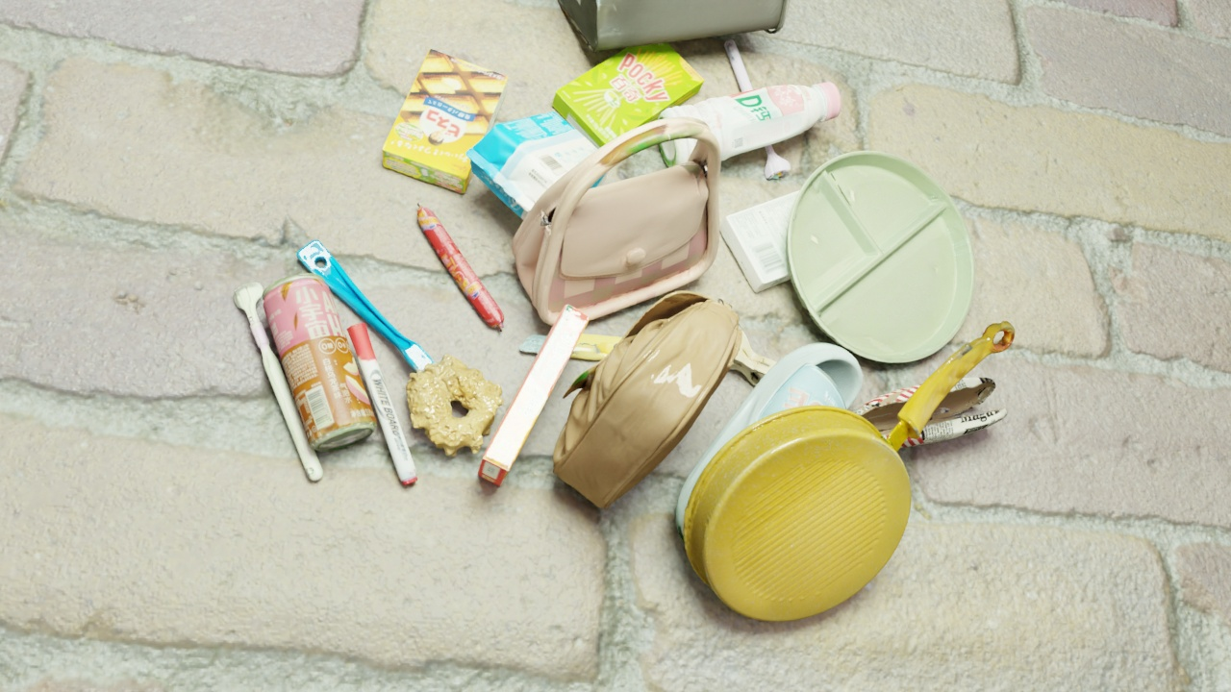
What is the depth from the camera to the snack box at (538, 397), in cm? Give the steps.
Edge pixels: (577, 309), (484, 481)
Physical span parallel to the image plane ≈ 17.2 cm
Apparent span = √((577 - 484)² + (481 - 309)²) = 196 px
Focal length ≈ 880 px
Distance = focal length · physical span / apparent span = 880 · 17.2 / 196 = 77.2 cm
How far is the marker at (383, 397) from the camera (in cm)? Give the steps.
Edge pixels: (355, 324), (411, 486)
Physical span parallel to the image plane ≈ 14.8 cm
Apparent span = √((411 - 355)² + (486 - 324)²) = 171 px
Distance = focal length · physical span / apparent span = 880 · 14.8 / 171 = 76.2 cm
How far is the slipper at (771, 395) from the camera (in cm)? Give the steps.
Edge pixels: (676, 505), (861, 368)
Physical span parallel to the image plane ≈ 20.8 cm
Apparent span = √((861 - 676)² + (505 - 368)²) = 230 px
Distance = focal length · physical span / apparent span = 880 · 20.8 / 230 = 79.6 cm
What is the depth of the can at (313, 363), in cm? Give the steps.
Edge pixels: (286, 278), (349, 444)
Physical span parallel to the image plane ≈ 15.3 cm
Apparent span = √((349 - 286)² + (444 - 278)²) = 178 px
Distance = focal length · physical span / apparent span = 880 · 15.3 / 178 = 75.6 cm
